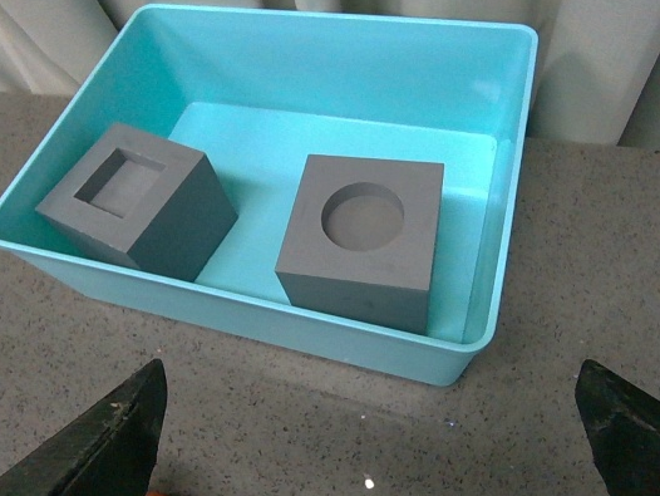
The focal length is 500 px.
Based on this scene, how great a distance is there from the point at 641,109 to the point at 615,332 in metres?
0.193

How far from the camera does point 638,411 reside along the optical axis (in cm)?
8.3

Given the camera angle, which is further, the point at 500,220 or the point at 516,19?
the point at 516,19

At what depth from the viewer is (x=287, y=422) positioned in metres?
0.326

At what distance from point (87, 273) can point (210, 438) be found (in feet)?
0.441

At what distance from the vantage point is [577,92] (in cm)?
38.4

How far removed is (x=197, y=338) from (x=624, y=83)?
0.360 metres

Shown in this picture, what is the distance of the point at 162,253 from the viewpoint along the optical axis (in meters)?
0.343

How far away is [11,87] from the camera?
55.7 centimetres

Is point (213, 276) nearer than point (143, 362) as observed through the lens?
No

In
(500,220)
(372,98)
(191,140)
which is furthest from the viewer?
(191,140)

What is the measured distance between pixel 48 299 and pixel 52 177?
108 mm

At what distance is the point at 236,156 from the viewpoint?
0.452 metres

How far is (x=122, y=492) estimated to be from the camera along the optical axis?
0.260 ft

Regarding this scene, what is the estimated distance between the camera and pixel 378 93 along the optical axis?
16.63 inches

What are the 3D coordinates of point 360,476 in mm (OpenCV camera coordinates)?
(19, 141, 304)

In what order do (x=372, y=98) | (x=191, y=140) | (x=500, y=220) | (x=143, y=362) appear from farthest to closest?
1. (x=191, y=140)
2. (x=372, y=98)
3. (x=143, y=362)
4. (x=500, y=220)

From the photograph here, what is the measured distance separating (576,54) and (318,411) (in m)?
0.311

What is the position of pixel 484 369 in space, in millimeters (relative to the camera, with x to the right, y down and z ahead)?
(102, 80, 327)

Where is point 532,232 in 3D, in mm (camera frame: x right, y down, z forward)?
(152, -11, 376)

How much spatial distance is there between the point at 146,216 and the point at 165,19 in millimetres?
198

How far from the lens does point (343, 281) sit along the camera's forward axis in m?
0.284

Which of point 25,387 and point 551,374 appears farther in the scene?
point 25,387
